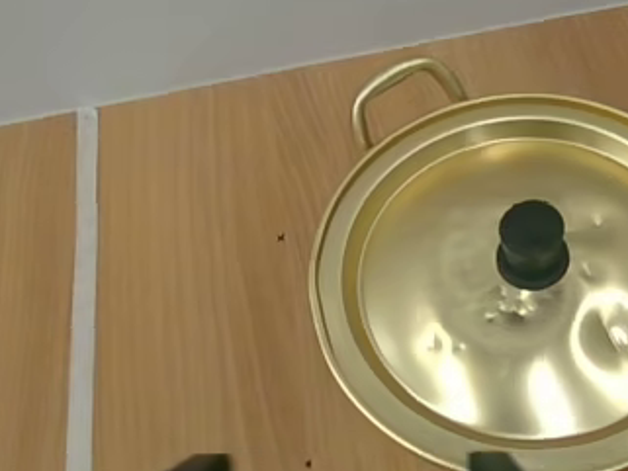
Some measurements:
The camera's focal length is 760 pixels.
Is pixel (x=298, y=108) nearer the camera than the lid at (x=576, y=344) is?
Nope
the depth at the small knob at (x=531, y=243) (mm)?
259
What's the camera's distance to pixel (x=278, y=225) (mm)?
408
